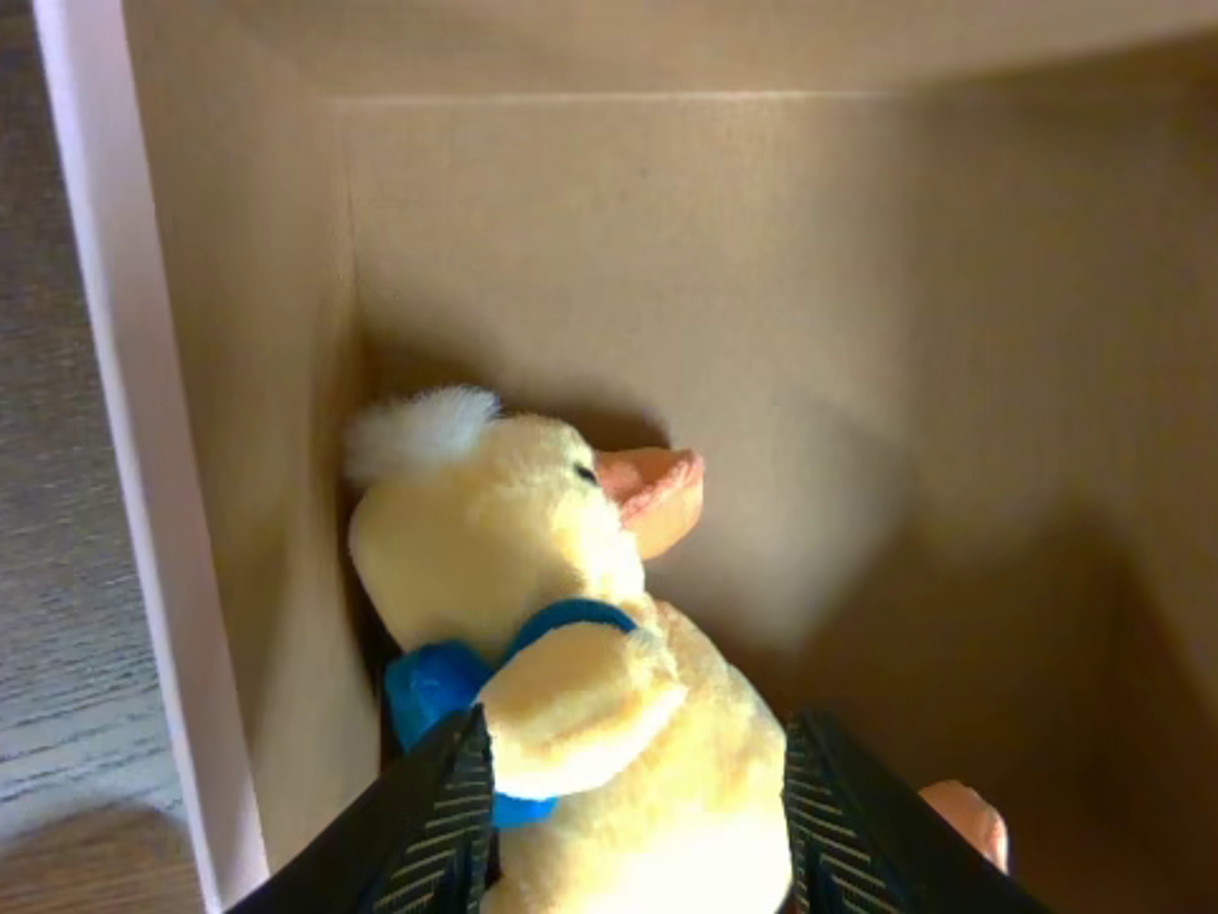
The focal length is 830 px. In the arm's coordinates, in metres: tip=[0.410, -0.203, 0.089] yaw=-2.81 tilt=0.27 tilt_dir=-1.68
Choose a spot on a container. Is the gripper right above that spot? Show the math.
Container: at (993, 257)
Going straight down, the gripper lands at: (618, 653)
Offset right in the picture: about 0.092 m
Offset up in the picture: about 0.059 m
Picture right, in the arm's axes = (cos(yaw), sin(yaw)) = (cos(-2.81), sin(-2.81)) = (-0.946, -0.326)
Picture up, in the arm's axes = (-sin(yaw), cos(yaw)) = (0.326, -0.946)
Move = offset right * picture right + offset up * picture up = 0.092 * (-0.946, -0.326) + 0.059 * (0.326, -0.946) = (-0.068, -0.086) m
Target = tip + move = (0.410, -0.203) + (-0.068, -0.086) = (0.342, -0.289) m
Length of the move = sqrt((-0.068)^2 + (-0.086)^2) = 0.110 m
Lined up (within 0.02 m)? 0.110 >= 0.02, so no
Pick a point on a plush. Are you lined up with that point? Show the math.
Plush: at (508, 521)
Going straight down, the gripper lands at: (618, 653)
Offset right in the picture: about -0.017 m
Offset up in the picture: about 0.013 m
Picture right, in the arm's axes = (cos(yaw), sin(yaw)) = (cos(-2.81), sin(-2.81)) = (-0.946, -0.326)
Picture up, in the arm's axes = (-sin(yaw), cos(yaw)) = (0.326, -0.946)
Move = offset right * picture right + offset up * picture up = -0.017 * (-0.946, -0.326) + 0.013 * (0.326, -0.946) = (0.020, -0.007) m
Target = tip + move = (0.410, -0.203) + (0.020, -0.007) = (0.430, -0.210) m
Length of the move = sqrt(0.020^2 + (-0.007)^2) = 0.021 m
Lined up (within 0.02 m)? 0.021 >= 0.02, so no
